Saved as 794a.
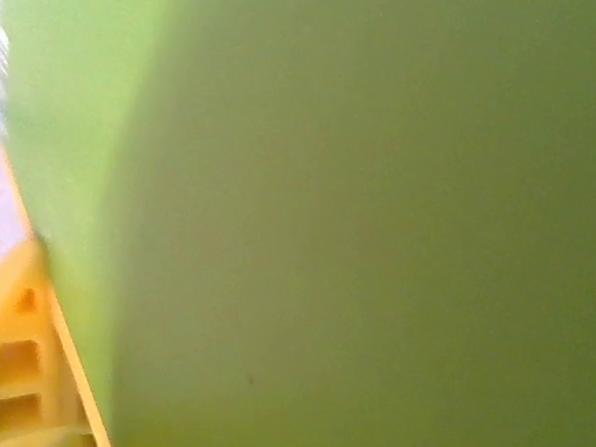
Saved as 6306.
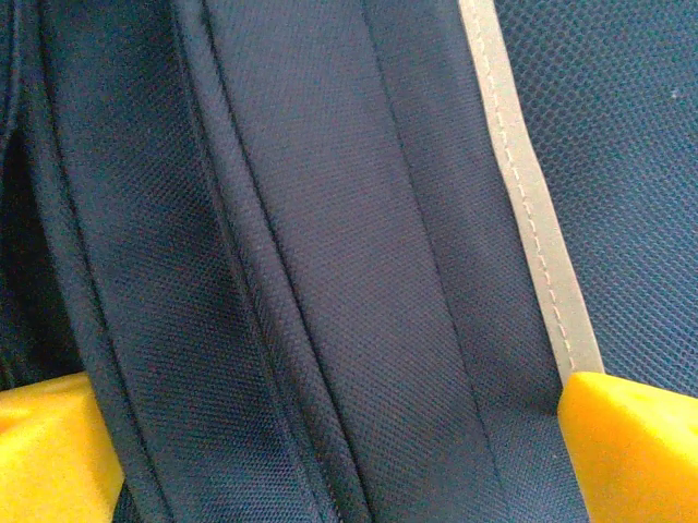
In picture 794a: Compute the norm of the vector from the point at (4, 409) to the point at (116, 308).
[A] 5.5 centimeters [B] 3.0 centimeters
A
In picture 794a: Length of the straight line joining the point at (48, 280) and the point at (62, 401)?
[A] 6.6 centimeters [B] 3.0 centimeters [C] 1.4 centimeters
B
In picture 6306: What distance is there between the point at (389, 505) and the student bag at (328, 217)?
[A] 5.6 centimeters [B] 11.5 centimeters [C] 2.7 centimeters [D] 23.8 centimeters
A
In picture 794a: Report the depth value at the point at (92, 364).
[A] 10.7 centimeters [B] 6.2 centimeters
A
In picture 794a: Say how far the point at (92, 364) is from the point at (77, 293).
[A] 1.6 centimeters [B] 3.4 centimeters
A
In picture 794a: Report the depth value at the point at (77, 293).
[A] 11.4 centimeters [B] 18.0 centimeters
A
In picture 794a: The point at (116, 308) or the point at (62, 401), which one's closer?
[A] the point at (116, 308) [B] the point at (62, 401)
A
